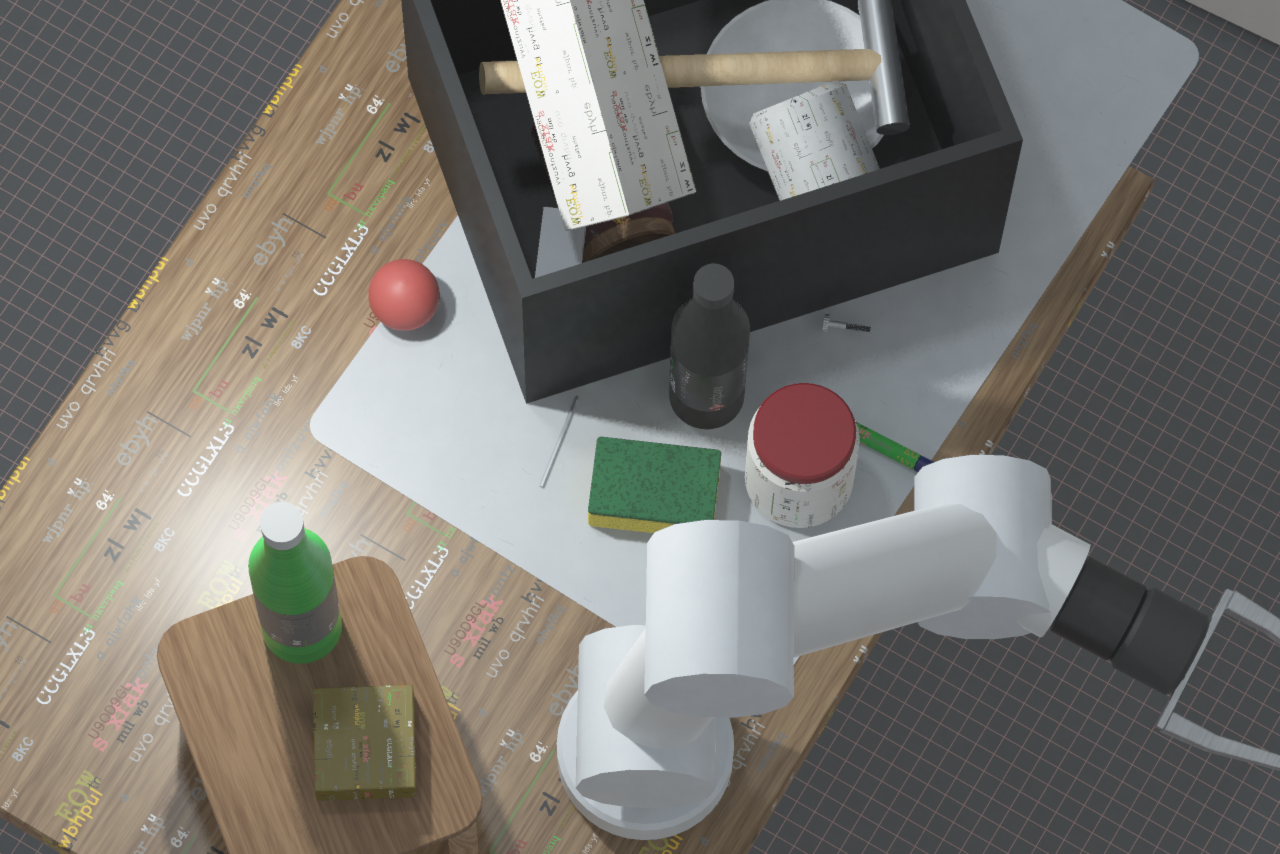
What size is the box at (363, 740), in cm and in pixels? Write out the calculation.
True size ≈ 8.4 cm
Edge pixels: (363, 686), (365, 798)
Size in pixels = sqrt((365 - 363)^2 + (798 - 686)^2) = 112 px
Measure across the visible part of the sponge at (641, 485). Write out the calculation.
True size ≈ 9.7 cm
Edge pixels: (592, 480), (716, 494)
Size in pixels = sqrt((716 - 592)^2 + (494 - 480)^2) = 125 px
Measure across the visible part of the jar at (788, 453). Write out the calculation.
True size ≈ 8.4 cm
Edge pixels: (747, 450), (856, 460)
Size in pixels = sqrt((856 - 747)^2 + (460 - 450)^2) = 109 px
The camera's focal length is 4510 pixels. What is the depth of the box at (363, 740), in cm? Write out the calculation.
Distance = focal length * true size / size in pixels = 4510 * 8.4 / 112 = 338.2 cm
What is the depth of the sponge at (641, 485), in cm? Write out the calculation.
Distance = focal length * true size / size in pixels = 4510 * 9.7 / 125 = 350.0 cm
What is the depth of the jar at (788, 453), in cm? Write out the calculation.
Distance = focal length * true size / size in pixels = 4510 * 8.4 / 109 = 347.6 cm
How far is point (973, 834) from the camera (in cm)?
423.0
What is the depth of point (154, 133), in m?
4.477
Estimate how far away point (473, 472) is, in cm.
354.4
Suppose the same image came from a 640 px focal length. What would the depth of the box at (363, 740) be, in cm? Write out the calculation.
Distance = focal length * true size / size in pixels = 640 * 8.4 / 112 = 48.0 cm
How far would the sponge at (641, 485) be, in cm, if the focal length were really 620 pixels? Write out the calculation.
Distance = focal length * true size / size in pixels = 620 * 9.7 / 125 = 48.1 cm
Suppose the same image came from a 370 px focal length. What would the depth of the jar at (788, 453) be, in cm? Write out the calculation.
Distance = focal length * true size / size in pixels = 370 * 8.4 / 109 = 28.5 cm
